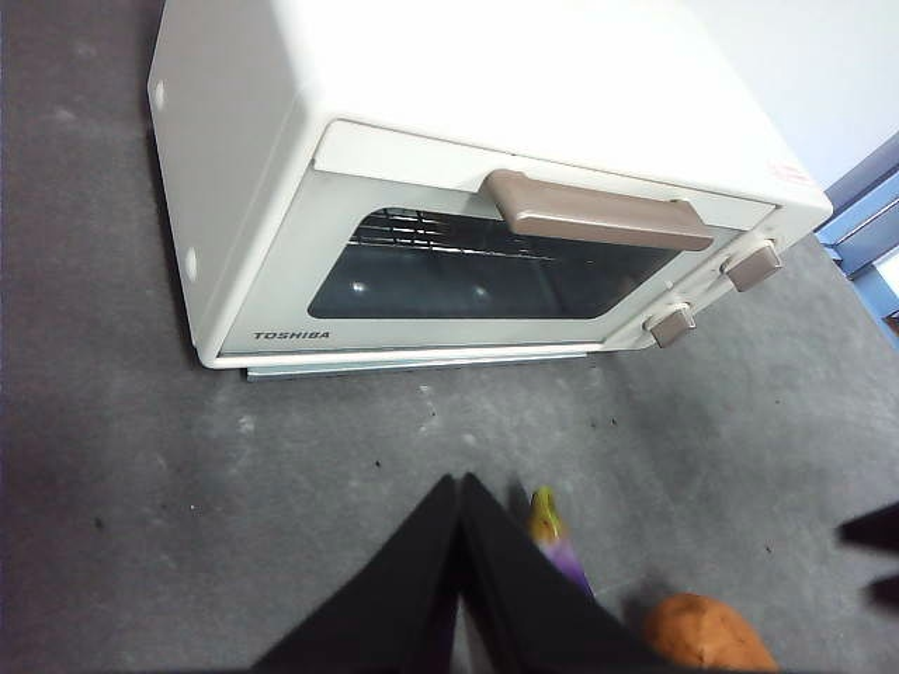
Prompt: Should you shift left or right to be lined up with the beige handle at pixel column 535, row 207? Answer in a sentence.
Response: The beige handle at pixel column 535, row 207 lies to the gripper's right.

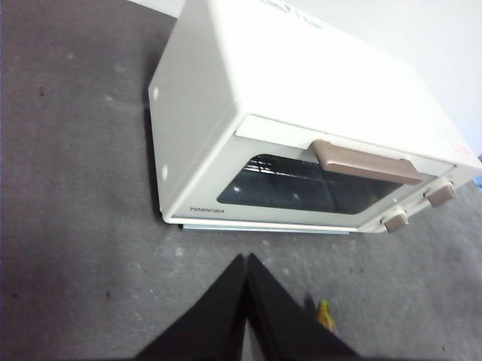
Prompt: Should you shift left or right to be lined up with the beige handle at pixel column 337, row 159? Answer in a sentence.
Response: The beige handle at pixel column 337, row 159 lies to the gripper's right.

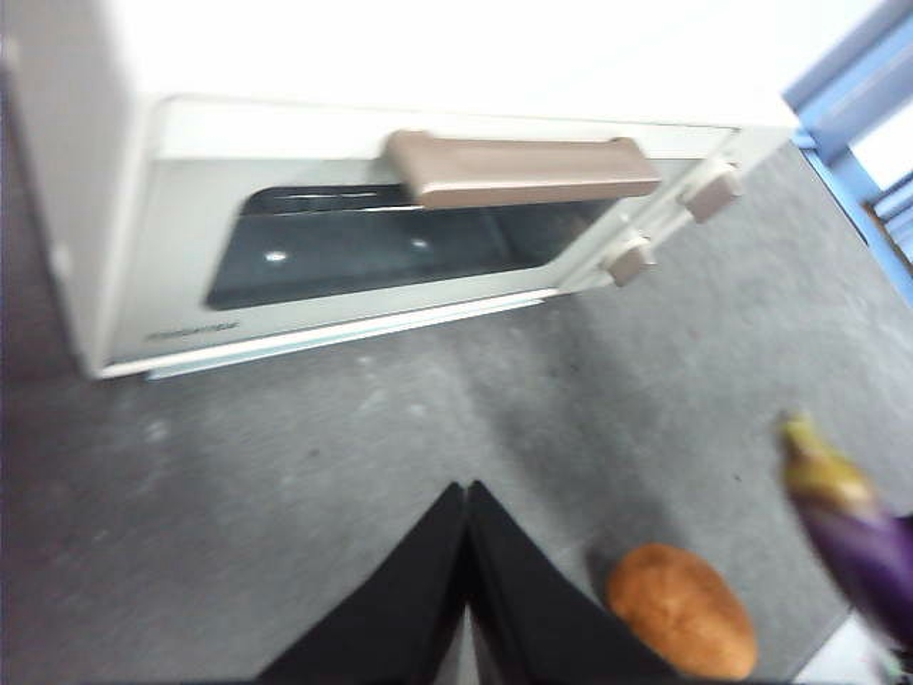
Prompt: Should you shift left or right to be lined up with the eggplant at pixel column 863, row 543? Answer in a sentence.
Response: The eggplant at pixel column 863, row 543 lies to the gripper's right.

